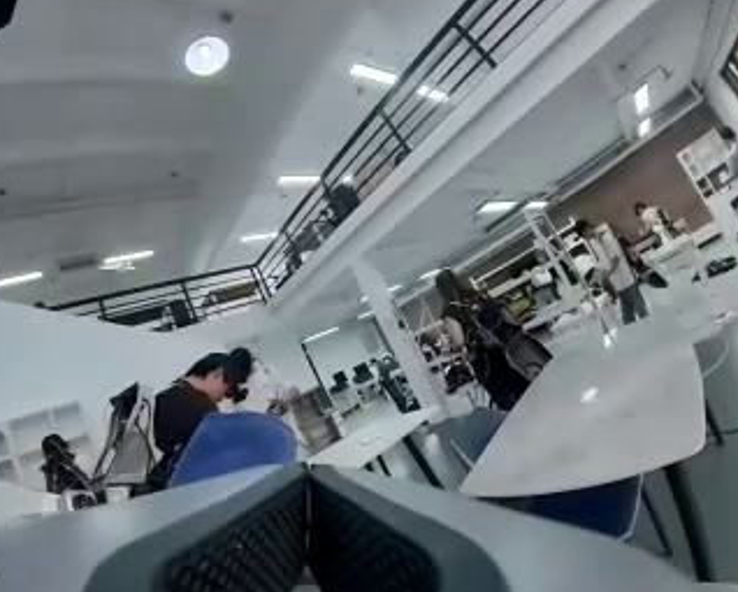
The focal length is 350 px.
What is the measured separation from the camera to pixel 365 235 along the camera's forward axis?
14.406 ft

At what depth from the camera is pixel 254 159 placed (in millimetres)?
5875

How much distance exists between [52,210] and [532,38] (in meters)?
7.074

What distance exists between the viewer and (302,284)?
5388 mm

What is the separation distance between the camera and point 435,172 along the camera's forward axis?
3.563 metres

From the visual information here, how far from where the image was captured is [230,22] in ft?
11.971

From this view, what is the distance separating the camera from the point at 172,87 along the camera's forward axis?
402.4 cm

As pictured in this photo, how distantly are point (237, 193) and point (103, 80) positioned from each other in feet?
10.838

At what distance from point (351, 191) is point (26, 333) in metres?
4.311

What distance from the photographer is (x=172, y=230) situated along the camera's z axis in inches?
257.23

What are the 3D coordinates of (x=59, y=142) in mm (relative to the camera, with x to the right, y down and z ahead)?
(-4397, -2264, 3643)

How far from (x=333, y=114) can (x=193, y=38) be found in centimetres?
270.0

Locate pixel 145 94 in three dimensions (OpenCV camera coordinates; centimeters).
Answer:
(-304.8, -287.4, 388.3)

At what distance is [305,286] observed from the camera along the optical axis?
17.635 ft

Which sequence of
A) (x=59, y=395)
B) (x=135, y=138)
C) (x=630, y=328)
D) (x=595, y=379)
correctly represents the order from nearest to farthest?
(x=595, y=379) → (x=630, y=328) → (x=59, y=395) → (x=135, y=138)

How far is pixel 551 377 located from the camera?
1489 millimetres

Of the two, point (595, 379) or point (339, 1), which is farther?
point (339, 1)

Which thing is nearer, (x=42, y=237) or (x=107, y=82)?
(x=107, y=82)

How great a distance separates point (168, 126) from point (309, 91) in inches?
90.46

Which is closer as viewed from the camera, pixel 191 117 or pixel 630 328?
pixel 630 328

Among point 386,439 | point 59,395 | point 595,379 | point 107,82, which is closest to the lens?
point 595,379

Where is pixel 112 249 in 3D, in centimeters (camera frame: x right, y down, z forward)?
(-523.4, -96.9, 601.9)

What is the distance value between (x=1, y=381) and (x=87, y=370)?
0.853 meters
